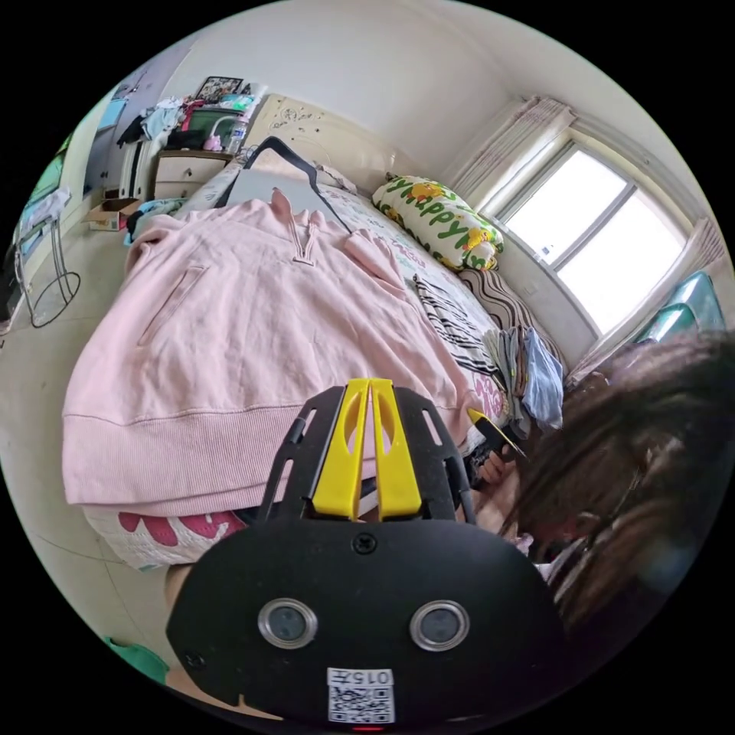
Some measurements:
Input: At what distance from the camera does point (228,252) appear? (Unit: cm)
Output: Maybe 29.5 centimeters.
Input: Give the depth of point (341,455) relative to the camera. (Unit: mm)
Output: Close to 78 millimeters.
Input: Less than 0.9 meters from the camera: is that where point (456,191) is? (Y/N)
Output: N
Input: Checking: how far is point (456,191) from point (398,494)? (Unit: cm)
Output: 240.1 centimeters
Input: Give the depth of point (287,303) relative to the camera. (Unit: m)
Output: Looks like 0.301 meters.
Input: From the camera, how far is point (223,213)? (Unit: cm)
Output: I'd say 34.6 centimeters.
